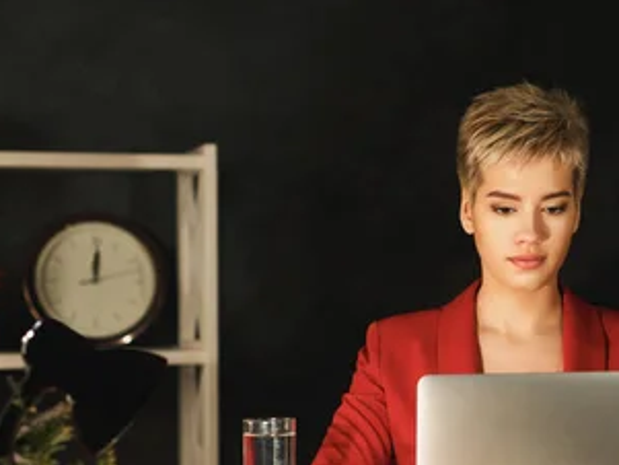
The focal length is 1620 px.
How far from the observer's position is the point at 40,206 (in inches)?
144

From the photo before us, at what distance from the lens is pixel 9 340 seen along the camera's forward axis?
3.57m

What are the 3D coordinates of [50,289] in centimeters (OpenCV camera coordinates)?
(-54, 12, 343)

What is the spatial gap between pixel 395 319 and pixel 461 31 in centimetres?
122

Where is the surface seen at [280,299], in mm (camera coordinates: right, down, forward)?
(-66, 154, 3734)

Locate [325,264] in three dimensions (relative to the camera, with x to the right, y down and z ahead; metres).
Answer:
(0.04, 0.07, 3.74)

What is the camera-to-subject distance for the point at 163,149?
3684 mm

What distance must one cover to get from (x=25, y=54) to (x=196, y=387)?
2.75 ft

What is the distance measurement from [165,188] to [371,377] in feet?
3.66

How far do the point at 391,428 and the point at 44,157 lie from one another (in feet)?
3.46

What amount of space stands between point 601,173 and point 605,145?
69mm

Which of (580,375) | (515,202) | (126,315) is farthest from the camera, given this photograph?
(126,315)

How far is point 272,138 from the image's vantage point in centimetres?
373

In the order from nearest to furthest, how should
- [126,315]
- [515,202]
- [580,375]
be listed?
1. [580,375]
2. [515,202]
3. [126,315]

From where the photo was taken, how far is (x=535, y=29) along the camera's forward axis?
150 inches

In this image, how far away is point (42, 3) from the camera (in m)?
3.67

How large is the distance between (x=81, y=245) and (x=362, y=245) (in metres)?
0.68

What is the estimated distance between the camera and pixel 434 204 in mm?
3767

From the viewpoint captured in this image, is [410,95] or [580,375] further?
[410,95]

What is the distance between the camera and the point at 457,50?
3783mm

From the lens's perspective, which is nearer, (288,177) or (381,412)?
(381,412)

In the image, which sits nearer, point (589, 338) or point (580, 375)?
point (580, 375)

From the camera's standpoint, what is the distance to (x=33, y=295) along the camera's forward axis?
3412 millimetres
